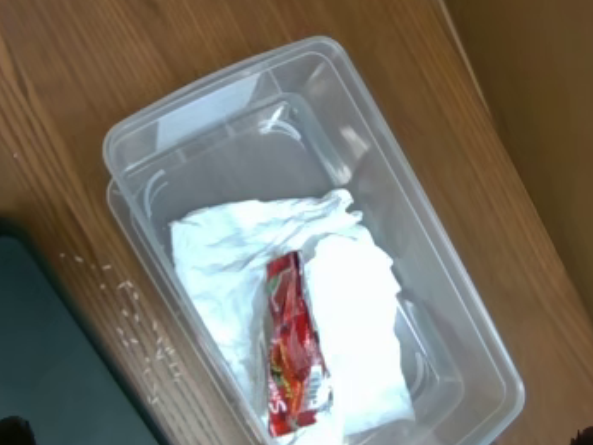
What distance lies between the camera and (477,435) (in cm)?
39.6

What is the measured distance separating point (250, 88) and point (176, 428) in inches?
10.40

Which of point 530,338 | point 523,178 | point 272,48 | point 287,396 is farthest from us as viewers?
point 523,178

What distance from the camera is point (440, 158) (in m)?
0.537

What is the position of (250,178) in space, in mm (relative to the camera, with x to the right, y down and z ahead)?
(-38, -36, 470)

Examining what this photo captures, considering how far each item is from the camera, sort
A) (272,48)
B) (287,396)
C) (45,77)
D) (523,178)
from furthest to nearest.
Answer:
(523,178) → (272,48) → (45,77) → (287,396)

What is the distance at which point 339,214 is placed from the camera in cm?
45.3

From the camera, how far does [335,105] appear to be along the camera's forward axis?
1.420 feet

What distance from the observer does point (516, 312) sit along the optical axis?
21.26 inches

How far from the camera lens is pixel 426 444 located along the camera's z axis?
0.472 meters

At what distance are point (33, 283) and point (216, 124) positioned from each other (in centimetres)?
18.3

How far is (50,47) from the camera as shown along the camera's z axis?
0.441 meters

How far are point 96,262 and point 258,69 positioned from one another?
19.0 cm

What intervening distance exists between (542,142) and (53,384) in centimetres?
48.0

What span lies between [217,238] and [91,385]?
0.145 m

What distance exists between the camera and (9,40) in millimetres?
433

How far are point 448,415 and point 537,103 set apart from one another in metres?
0.302

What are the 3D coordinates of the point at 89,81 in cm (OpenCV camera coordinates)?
(-16.3, -11.1, 44.6)

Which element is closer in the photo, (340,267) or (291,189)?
(340,267)

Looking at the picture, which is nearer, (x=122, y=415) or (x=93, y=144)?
(x=122, y=415)

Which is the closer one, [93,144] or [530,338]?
[93,144]

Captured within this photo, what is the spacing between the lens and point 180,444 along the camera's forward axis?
42.4cm

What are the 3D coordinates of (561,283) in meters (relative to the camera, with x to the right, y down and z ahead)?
(0.273, 0.063, 0.563)
